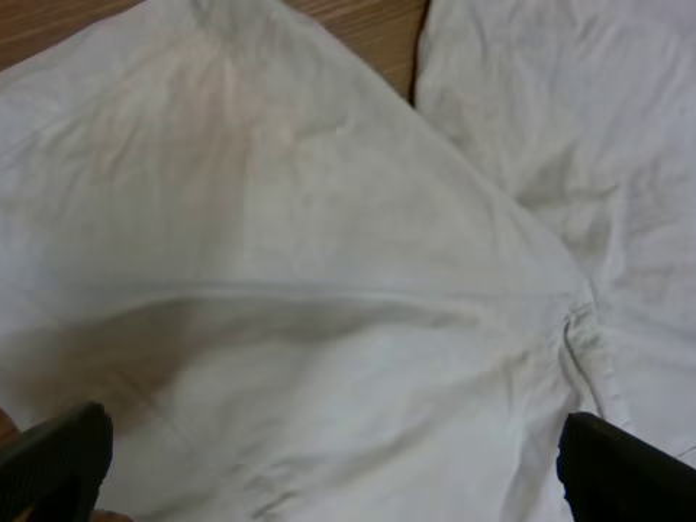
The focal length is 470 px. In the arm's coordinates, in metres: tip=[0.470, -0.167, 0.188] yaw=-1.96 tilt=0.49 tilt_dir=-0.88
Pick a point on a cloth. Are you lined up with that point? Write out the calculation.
Cloth: pixel (341, 282)
Where the gripper would land: (257, 307)
Offset right in the picture ~ 0.052 m
Offset up in the picture ~ 0.015 m
Picture right, in the arm's axes = (cos(yaw), sin(yaw)) = (cos(-1.96), sin(-1.96)) = (-0.379, -0.925)
Picture up, in the arm's axes = (-sin(yaw), cos(yaw)) = (0.925, -0.379)
Move = offset right * picture right + offset up * picture up = 0.052 * (-0.379, -0.925) + 0.015 * (0.925, -0.379) = (-0.006, -0.054) m
Target = tip + move = (0.470, -0.167) + (-0.006, -0.054) = (0.464, -0.221) m
Distance to move = sqrt((-0.006)**2 + (-0.054)**2) = 0.054 m
Lined up (within 0.02 m)? 0.054 >= 0.02, so no
